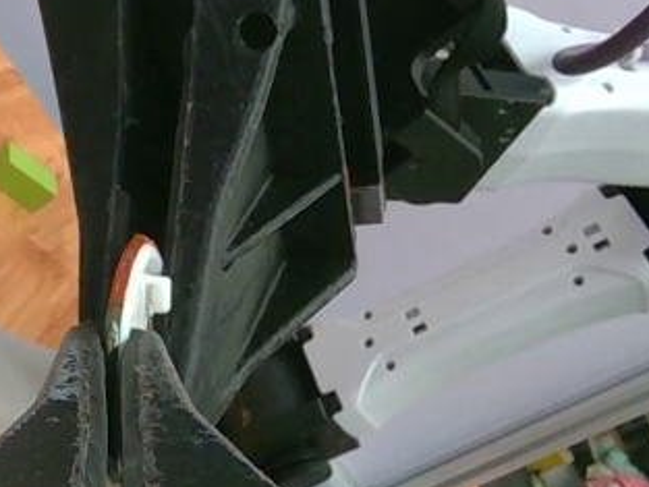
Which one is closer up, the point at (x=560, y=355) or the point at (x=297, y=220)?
The point at (x=297, y=220)
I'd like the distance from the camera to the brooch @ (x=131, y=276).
Around 0.152 m
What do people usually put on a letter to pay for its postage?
A stamp.
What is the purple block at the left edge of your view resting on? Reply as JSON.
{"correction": "the block is green, not purple", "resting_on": "an orange-brown wood-look surface"}
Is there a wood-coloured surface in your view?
Yes, there is.
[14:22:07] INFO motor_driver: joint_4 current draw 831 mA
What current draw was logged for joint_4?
The logged current draw for joint_4 was 831 mA.
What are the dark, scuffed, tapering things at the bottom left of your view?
Your gripper's fingertips.
